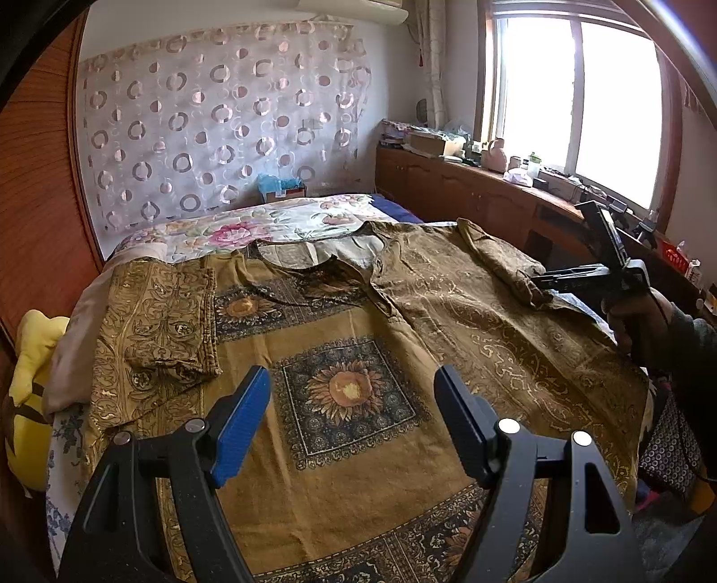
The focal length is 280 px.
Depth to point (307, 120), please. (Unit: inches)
Around 67.9 in
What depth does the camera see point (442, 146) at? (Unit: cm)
Around 155.4 cm
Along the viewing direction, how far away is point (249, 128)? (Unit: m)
Around 1.576 m
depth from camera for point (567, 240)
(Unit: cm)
Around 102.4 cm
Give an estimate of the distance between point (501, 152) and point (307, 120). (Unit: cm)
Around 138.1 cm
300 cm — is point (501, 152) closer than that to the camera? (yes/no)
Yes
